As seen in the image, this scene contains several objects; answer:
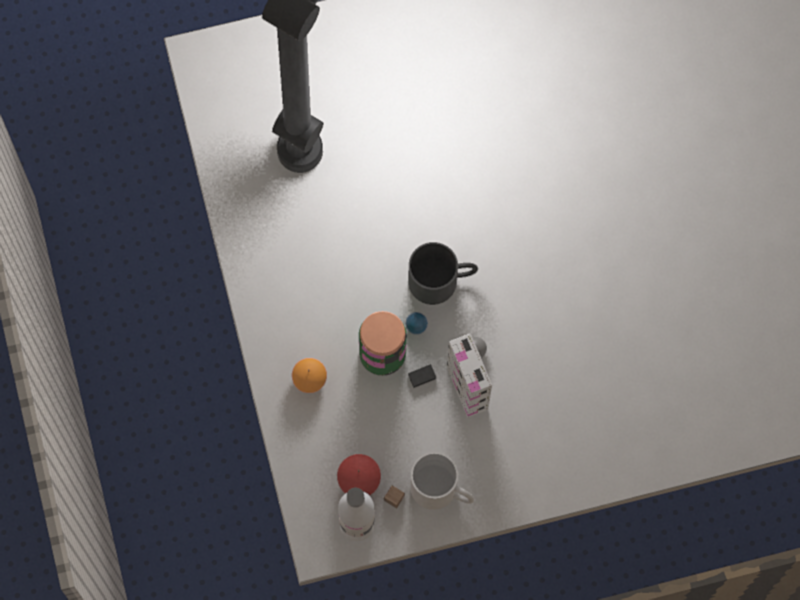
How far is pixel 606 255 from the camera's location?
14.430 feet

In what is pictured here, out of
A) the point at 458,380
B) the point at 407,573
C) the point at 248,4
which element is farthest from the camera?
the point at 248,4

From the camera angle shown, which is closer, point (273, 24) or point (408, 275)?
point (273, 24)

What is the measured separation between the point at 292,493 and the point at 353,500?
0.861 ft

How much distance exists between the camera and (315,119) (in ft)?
14.139

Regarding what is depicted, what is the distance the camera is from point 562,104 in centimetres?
447.9

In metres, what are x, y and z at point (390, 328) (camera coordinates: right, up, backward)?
(-0.016, -0.049, -4.212)

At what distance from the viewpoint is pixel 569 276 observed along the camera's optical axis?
4.387 meters

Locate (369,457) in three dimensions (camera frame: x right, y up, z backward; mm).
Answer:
(-52, -270, -4239)

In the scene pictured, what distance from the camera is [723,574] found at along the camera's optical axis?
13.129 ft

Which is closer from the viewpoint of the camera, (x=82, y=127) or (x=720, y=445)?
(x=720, y=445)

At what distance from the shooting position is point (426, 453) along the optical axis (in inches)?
165.20

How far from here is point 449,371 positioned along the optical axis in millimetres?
4320

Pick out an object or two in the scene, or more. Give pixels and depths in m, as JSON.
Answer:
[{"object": "bottle", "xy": [356, 515], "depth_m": 4.091}, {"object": "mug", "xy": [436, 482], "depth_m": 4.276}]

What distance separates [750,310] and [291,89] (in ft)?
3.023

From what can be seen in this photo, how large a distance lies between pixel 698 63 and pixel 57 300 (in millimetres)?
1423

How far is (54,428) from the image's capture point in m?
4.099

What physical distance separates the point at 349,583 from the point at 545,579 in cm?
39.1
